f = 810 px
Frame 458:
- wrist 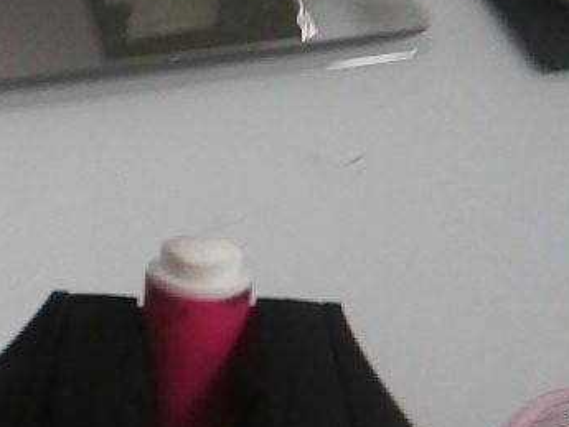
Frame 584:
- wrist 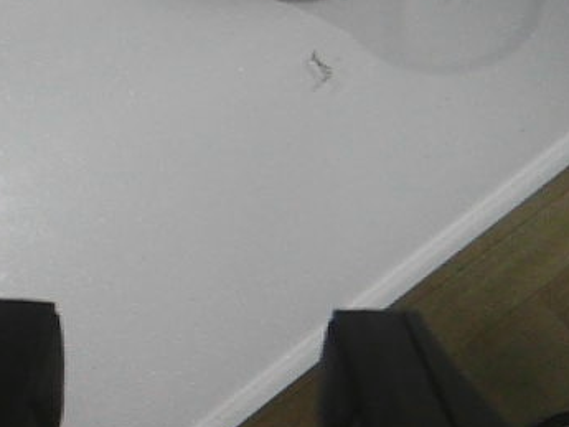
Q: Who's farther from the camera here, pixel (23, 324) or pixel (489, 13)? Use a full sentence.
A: Of the pair pixel (23, 324) and pixel (489, 13), the one farther out is pixel (489, 13).
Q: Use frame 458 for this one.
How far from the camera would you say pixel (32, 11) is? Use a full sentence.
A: The distance between the camera and pixel (32, 11) comes out to 0.470 metres.
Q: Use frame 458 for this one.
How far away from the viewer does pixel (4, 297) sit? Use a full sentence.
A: Relative to the camera, pixel (4, 297) sits at a depth of 0.364 metres.
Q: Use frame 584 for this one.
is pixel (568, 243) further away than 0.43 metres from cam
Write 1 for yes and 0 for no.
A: 1
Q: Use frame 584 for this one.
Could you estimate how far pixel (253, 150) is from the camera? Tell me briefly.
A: Measured from the camera, pixel (253, 150) is 0.356 metres away.
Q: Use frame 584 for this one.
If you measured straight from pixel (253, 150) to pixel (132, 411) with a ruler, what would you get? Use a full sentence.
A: In the real scene, pixel (253, 150) and pixel (132, 411) are separated by 0.121 metres, point to point.
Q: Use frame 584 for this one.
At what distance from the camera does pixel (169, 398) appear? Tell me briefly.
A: The range from the camera to pixel (169, 398) is 0.317 metres.
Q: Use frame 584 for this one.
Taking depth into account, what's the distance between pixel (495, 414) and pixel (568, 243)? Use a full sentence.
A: Taking depth into account, pixel (495, 414) and pixel (568, 243) are 1.022 metres apart.
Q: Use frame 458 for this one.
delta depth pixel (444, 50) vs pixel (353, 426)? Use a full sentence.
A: The offset in depth of pixel (444, 50) relative to pixel (353, 426) is 0.452 metres.
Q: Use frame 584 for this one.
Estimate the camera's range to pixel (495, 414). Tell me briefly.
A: The camera is separated from pixel (495, 414) by 0.095 metres.
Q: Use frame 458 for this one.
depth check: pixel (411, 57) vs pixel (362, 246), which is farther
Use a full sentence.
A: Of pixel (411, 57) and pixel (362, 246), the one sitting further away is pixel (411, 57).
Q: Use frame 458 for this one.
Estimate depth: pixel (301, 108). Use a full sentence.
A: Seen from the camera, pixel (301, 108) lies at a depth of 0.482 metres.
